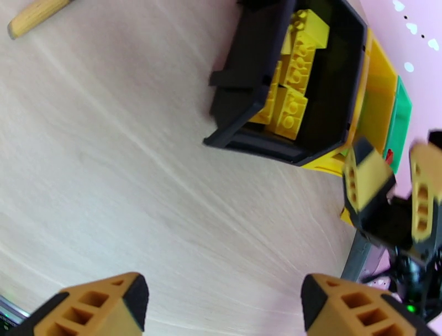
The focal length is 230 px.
Prompt: Estimate the left/right move needed to align the gripper with the green bin seen at (401, 111). Use cm. Tell me briefly.
Response: Just about 33.4 centimeters to the right.

Prompt: Please say if the black bin seen at (241, 77) is on the left or right of the tool. Tell me briefly.
Response: Right.

Prompt: Along the approach axis only, how far from the fingertips to the green bin seen at (401, 111) in cm? Tell me briefly.
Response: 27.5 centimeters along the approach axis.

Prompt: Checking: how far is the black bin seen at (241, 77) from my camera right now in cm? Tell me briefly.
Response: The black bin seen at (241, 77) sits about 15.3 centimeters away.

